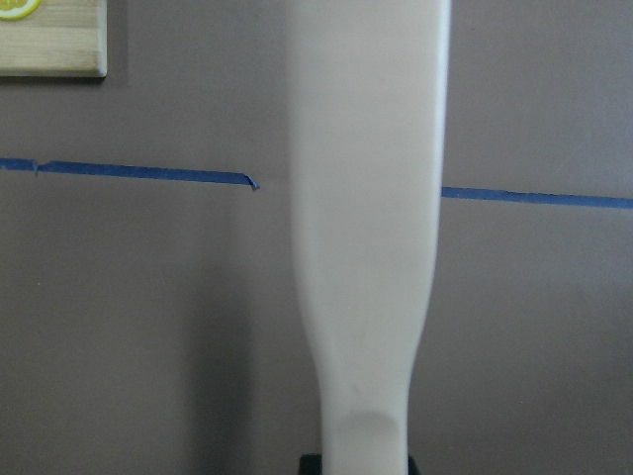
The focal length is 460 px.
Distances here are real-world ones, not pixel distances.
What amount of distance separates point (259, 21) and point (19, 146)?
0.237m

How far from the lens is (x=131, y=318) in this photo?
0.407 m

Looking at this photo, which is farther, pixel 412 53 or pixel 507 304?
pixel 507 304

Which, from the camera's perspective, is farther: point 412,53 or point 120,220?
point 120,220

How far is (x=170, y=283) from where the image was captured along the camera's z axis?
410mm

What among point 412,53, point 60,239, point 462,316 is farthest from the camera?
point 462,316

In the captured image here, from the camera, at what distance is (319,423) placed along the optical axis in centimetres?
42.7

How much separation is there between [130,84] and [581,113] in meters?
0.425

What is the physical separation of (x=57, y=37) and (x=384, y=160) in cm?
38.2

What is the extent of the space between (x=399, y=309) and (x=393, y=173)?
0.119 ft

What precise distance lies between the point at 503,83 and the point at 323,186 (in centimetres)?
38.6

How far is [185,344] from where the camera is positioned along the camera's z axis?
1.355ft

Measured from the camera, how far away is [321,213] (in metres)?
0.122

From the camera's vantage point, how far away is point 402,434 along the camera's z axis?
5.00 inches

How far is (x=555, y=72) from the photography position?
17.40 inches

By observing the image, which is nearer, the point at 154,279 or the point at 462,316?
the point at 154,279

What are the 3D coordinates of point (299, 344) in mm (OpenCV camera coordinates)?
(-17, 101, 424)

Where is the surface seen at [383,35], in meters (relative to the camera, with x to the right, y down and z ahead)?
(0.017, -0.051, 0.117)

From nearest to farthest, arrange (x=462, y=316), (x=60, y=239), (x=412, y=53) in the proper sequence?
1. (x=412, y=53)
2. (x=60, y=239)
3. (x=462, y=316)

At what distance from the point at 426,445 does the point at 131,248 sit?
33.1 centimetres

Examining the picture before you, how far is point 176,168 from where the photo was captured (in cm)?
40.9

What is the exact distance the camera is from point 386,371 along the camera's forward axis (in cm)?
12.5

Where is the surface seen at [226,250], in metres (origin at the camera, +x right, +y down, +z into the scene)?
(-0.083, 0.013, 0.415)
